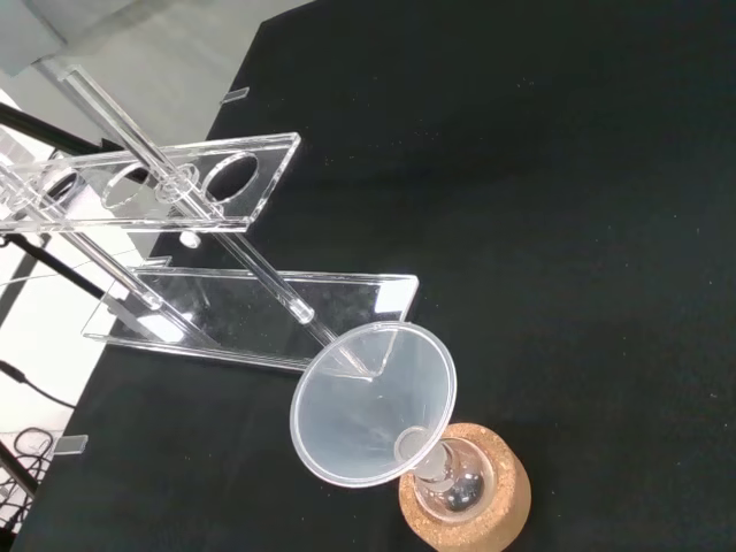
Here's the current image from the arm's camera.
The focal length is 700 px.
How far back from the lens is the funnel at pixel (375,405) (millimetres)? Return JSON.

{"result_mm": 399}

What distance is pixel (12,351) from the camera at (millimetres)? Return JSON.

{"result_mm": 1629}

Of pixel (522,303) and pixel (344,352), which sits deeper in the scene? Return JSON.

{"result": "pixel (522,303)"}

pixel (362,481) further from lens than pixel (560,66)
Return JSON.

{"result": false}

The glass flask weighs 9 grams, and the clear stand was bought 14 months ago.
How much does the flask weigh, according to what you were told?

9 grams

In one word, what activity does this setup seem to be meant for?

Pouring

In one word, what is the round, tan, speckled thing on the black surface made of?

Cork

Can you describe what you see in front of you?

A translucent funnel sits in the neck of a round glass flask, which rests on a cork ring on a black tabletop. Next to it is a clear stand with upright rods and a plate with round holes. Beyond the table's edge there are some black cables and a pale floor.

